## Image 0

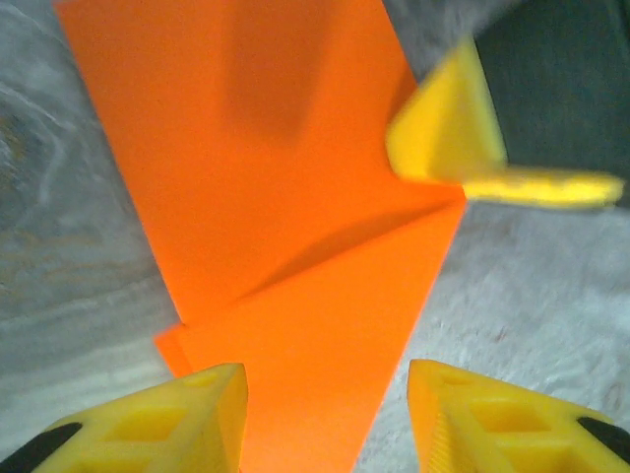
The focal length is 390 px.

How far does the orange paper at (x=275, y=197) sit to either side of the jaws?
17mm left

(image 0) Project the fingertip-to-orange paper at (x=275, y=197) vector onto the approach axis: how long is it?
approximately 53mm

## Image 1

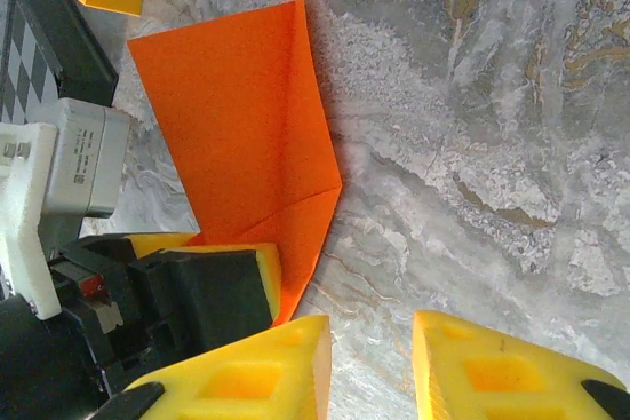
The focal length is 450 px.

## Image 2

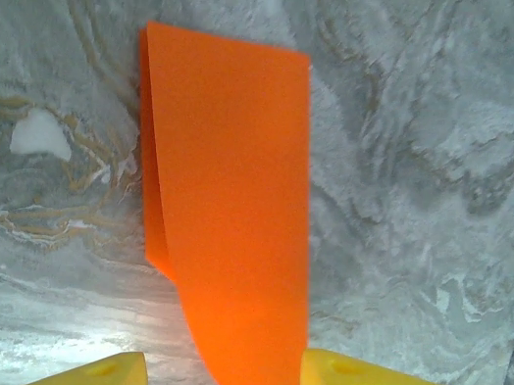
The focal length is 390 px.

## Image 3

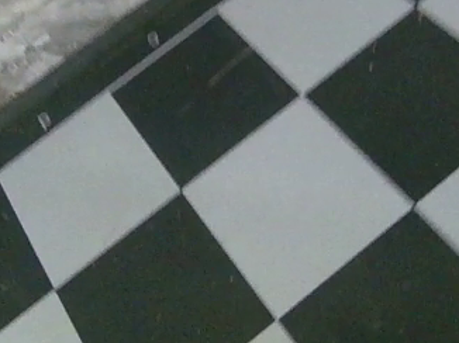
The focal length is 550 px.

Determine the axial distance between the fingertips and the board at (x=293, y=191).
approximately 43mm

